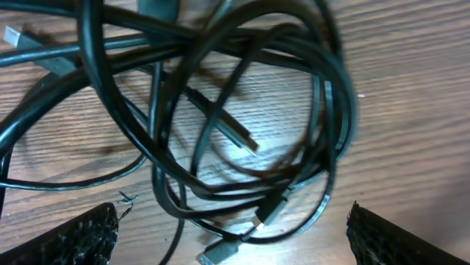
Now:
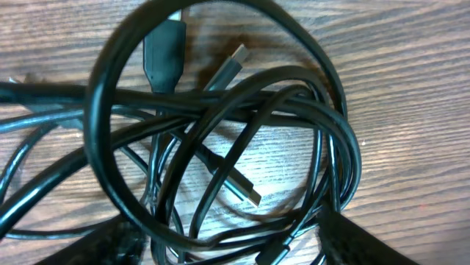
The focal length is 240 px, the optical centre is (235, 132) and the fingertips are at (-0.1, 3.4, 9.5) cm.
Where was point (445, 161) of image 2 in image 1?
[444, 114]
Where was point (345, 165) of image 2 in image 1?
[341, 113]
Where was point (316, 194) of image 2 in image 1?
[313, 148]
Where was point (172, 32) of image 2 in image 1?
out of view
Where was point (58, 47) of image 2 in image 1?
out of view
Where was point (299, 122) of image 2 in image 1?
[293, 63]
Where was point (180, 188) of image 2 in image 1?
[180, 142]
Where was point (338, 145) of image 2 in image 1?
[335, 91]
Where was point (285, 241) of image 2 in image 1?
[283, 192]
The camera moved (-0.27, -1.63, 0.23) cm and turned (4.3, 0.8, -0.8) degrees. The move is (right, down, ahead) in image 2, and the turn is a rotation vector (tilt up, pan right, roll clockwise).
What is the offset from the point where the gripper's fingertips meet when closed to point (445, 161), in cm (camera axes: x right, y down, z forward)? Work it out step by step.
Match in image 1: (444, 114)
Lens distortion: small
With the camera's turn undone = (444, 114) rotated by (-4.3, -0.8, 0.8) degrees = (438, 135)
Shift in y = 135 − 161 = -26 px
Pixels from centre = 135 − 132 = 3 px
Depth = (focal length × move down − pixels from centre × move ahead) / shift = (240 × (-1.63) − 3 × 0.23) / (-26) = (-391.2 − 0.69) / (-26) = -391.89 / (-26) = 15.1 cm
Right of the camera ≈ 13.4 cm
Down from the camera ≈ 1.8 cm
From the fingertips = (right, down, depth) − fingertips = (13.4, 1.8, 15.1) − (-0.1, 3.4, 9.5) = (13.5, -1.6, 5.6) cm
Between the fingers? no
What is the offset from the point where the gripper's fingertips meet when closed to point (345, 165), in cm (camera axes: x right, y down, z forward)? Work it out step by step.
Match in image 1: (341, 113)
Lens distortion: small
With the camera's turn undone = (341, 113) rotated by (-4.3, -0.8, 0.8) degrees = (337, 133)
Shift in y = 133 − 165 = -32 px
Pixels from centre = 133 − 132 = 1 px
Depth = (focal length × move down − pixels from centre × move ahead) / shift = (240 × (-1.63) − 1 × 0.23) / (-32) = (-391.2 − 0.23) / (-32) = -391.43 / (-32) = 12.2 cm
Right of the camera = (x − centre x) × depth / focal length = (345 − 235) × 12.2 / 240 = 5.6 cm
Down from the camera = (y − centre y) × depth / focal length = (165 − 132) × 12.2 / 240 = 1.7 cm
From the fingertips = (right, down, depth) − fingertips = (5.6, 1.7, 12.2) − (-0.1, 3.4, 9.5) = (5.7, -1.7, 2.7) cm
Between the fingers? no
